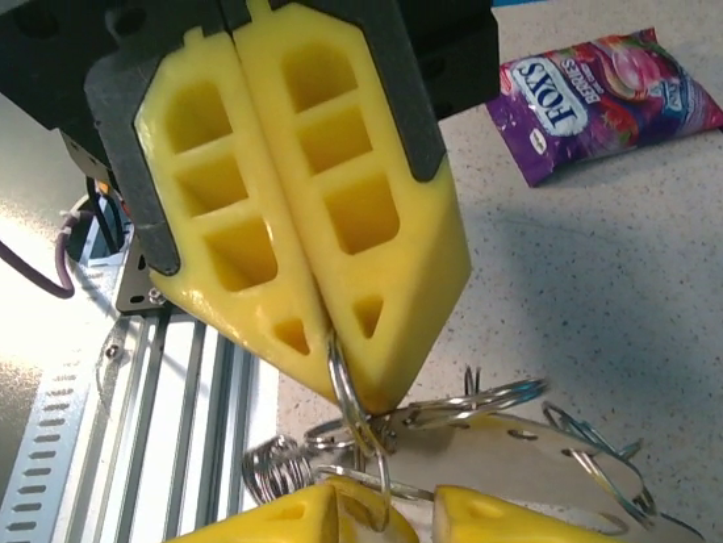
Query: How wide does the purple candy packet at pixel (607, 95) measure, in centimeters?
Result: 15.1 cm
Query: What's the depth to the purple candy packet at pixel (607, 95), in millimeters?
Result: 402 mm, roughly.
